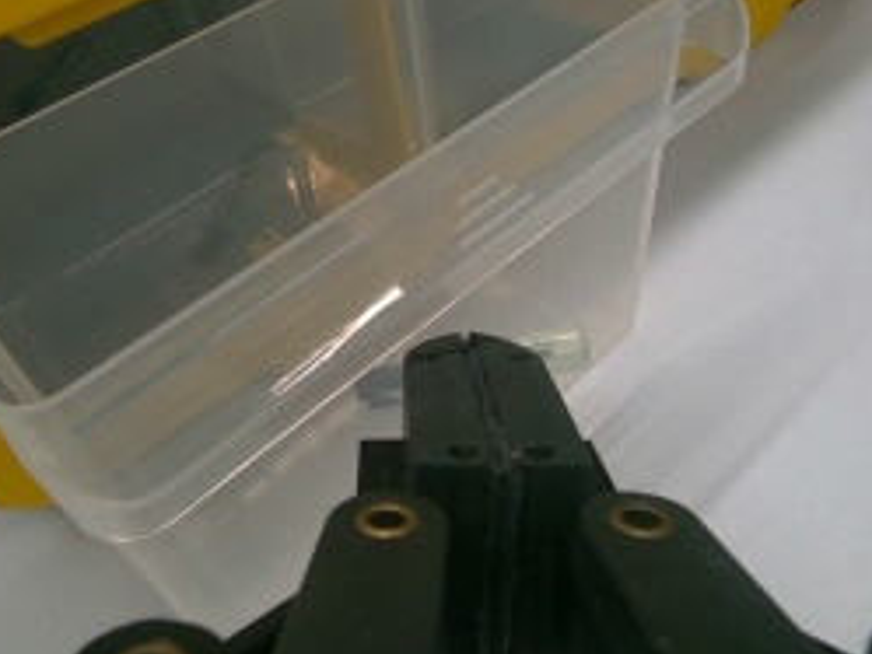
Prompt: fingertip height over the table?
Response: 6.9 cm.

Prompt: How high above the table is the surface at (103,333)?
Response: 4.4 cm.

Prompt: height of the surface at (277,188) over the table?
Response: 5.2 cm.

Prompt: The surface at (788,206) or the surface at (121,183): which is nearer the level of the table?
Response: The surface at (788,206).

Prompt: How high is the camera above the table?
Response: 15.9 cm.

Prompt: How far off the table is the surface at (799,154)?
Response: 0.0 cm.

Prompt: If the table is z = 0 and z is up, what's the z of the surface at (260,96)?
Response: 7.7 cm.

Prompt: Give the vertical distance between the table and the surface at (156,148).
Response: 7.7 cm.

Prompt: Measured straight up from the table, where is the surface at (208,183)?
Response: 6.3 cm.

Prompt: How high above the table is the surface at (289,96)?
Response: 7.3 cm.

